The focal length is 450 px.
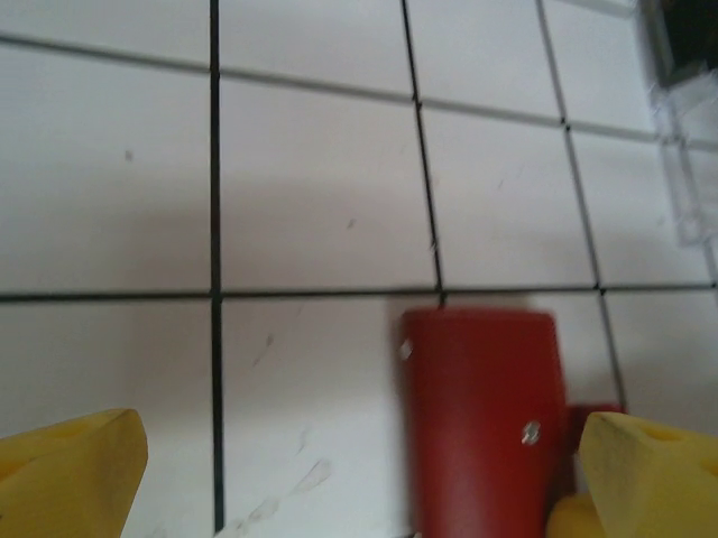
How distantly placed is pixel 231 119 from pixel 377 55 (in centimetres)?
8.7

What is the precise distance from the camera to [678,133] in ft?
0.980

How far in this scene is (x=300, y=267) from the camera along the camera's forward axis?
0.186 m

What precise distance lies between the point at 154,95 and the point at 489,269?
170mm

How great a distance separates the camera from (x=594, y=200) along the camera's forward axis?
0.256 metres

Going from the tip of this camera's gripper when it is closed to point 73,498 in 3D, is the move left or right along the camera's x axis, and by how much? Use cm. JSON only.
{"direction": "left", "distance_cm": 4.7}

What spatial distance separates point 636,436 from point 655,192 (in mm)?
255

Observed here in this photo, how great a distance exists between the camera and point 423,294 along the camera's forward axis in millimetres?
203

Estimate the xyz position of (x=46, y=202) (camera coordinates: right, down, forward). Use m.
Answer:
(-0.112, -0.025, 0.159)

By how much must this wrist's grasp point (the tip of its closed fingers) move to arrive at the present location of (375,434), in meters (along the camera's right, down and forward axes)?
(0.006, 0.032, 0.086)

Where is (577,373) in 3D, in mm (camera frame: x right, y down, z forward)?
(111, 51, 222)

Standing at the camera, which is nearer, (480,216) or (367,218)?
(367,218)

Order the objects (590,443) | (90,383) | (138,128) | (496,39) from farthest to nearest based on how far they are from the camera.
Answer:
(496,39)
(138,128)
(90,383)
(590,443)

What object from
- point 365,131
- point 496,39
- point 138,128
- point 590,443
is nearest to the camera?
point 590,443

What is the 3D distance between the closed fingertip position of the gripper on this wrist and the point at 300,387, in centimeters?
8.4

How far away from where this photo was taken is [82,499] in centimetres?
7.4

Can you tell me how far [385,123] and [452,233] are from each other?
63 millimetres

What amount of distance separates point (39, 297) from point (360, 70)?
17.1 centimetres

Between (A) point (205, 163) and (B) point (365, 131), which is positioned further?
(B) point (365, 131)

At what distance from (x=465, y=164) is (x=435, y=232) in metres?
0.044

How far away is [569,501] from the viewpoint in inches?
6.88

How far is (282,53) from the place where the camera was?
208mm

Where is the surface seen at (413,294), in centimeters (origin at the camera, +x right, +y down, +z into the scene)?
(2.6, 1.0, 20.1)

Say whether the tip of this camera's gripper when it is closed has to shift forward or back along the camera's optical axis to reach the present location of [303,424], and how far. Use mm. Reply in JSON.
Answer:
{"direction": "forward", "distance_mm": 77}

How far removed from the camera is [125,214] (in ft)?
0.548

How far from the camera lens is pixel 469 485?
16.9 centimetres

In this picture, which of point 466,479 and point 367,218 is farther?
point 367,218
